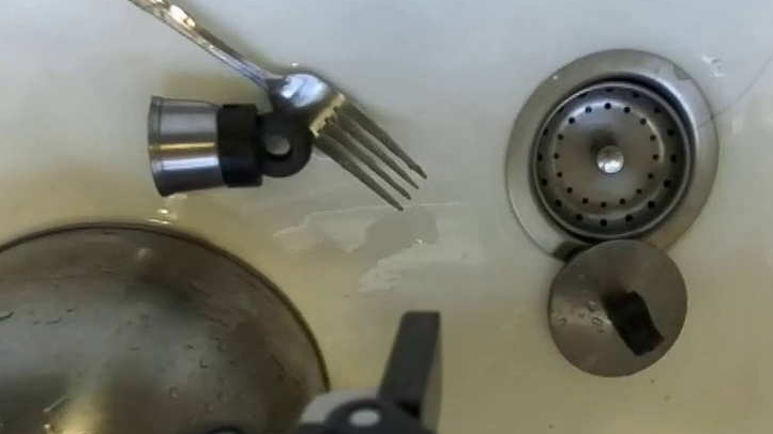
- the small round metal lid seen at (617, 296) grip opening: 7.4 centimeters.
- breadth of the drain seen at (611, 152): 10.8 centimeters.
